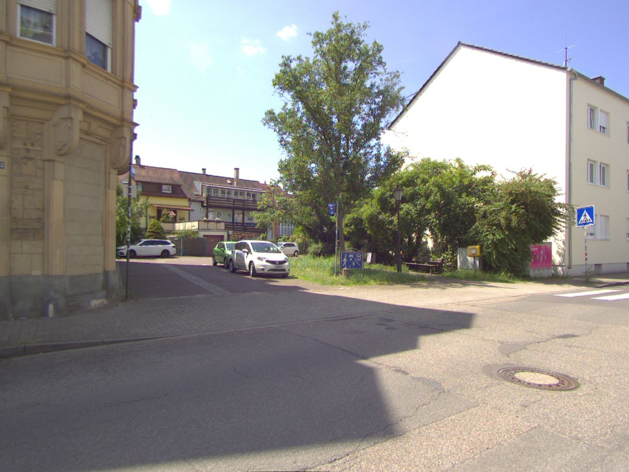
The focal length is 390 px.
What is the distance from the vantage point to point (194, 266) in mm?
19840

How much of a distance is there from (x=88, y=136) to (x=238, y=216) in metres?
41.6

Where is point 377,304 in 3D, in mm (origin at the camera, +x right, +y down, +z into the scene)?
(1593, 1662, 9914)

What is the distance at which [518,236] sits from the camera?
17498mm

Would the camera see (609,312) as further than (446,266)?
No

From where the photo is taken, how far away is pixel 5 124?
22.8 feet

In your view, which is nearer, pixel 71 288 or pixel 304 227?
pixel 71 288

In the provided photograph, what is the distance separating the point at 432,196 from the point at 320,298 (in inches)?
456

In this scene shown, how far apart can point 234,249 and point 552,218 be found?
15652 millimetres

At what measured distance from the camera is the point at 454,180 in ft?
64.3

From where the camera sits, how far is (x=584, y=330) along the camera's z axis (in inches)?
276

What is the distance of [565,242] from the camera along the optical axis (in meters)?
19.7

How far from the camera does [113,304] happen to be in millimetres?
8299

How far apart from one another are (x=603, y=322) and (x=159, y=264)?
18.5 metres

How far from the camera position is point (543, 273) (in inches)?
731

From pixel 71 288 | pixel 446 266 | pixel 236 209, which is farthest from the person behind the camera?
pixel 236 209

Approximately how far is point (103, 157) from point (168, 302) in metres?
3.53

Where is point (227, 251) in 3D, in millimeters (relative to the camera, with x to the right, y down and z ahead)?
(-4744, 826, 20668)

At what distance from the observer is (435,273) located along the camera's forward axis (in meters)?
18.7

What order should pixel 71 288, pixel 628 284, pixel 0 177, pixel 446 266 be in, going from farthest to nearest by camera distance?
pixel 446 266, pixel 628 284, pixel 71 288, pixel 0 177

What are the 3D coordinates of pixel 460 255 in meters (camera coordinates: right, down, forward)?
(7.19, 0.93, 19.55)

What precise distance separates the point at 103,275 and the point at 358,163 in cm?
1252

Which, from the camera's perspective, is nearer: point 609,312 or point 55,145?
point 55,145
